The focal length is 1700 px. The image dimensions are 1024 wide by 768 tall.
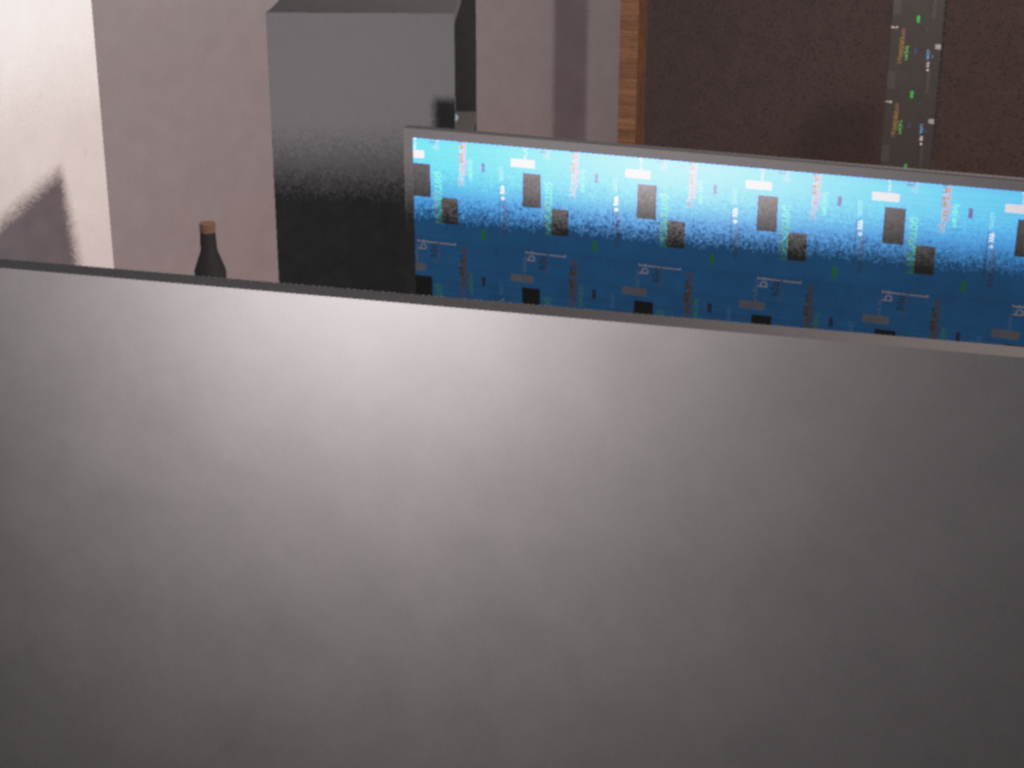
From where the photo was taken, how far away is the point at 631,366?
43.56 inches

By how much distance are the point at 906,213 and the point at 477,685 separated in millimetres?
493

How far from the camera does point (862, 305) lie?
1.360m

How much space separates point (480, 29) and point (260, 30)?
0.903 m

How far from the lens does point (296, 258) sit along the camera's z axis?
1598 millimetres

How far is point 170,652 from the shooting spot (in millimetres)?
1286

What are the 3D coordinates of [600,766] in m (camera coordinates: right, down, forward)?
(0.064, 0.275, 1.220)

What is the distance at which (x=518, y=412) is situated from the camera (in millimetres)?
1139

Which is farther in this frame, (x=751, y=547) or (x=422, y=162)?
(x=422, y=162)

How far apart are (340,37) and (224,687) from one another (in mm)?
595

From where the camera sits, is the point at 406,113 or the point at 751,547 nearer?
the point at 751,547

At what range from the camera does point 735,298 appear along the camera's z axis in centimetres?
139.7

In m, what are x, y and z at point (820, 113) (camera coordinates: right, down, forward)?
(1.002, -0.879, 5.507)

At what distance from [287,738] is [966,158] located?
4.332 metres

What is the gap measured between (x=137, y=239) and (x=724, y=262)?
334.9 centimetres

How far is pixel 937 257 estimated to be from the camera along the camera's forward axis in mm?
1326

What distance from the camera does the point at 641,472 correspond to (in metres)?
1.131

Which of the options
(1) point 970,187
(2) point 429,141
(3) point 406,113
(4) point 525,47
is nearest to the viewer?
(1) point 970,187

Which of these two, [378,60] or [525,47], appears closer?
[378,60]

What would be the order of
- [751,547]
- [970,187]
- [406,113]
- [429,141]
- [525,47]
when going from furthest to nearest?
[525,47]
[406,113]
[429,141]
[970,187]
[751,547]

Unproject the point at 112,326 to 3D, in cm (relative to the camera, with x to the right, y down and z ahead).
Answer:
(-28.3, -4.1, 119.9)

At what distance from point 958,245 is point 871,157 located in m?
4.233

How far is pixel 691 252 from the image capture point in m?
1.397
